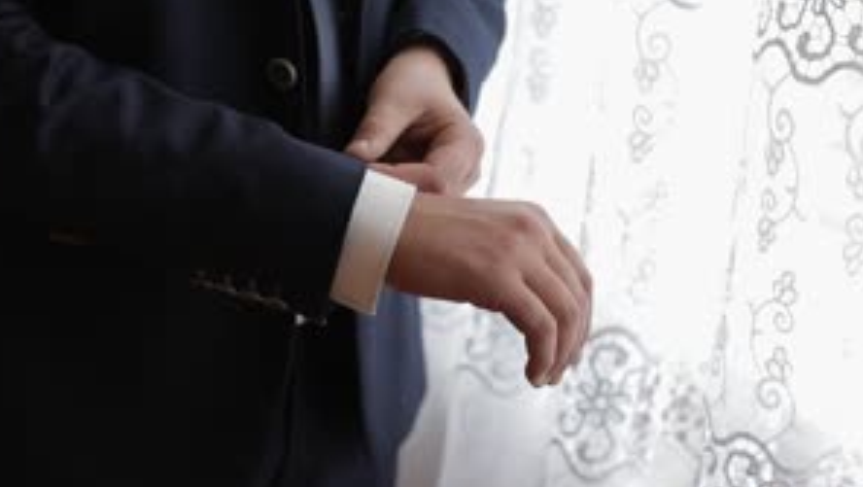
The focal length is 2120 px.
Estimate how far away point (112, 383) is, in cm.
143.4
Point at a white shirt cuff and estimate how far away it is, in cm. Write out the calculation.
Location: (371, 240)
Edges: (351, 307), (389, 176)
Apparent span = sqrt((389 - 351)^2 + (307 - 176)^2) = 136 px
Actual span ≈ 8.3 cm
Distance from the camera = focal length * actual span / apparent span = 2120 * 8.3 / 136 = 129.4 cm
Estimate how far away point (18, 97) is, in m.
1.27
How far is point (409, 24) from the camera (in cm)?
150.4
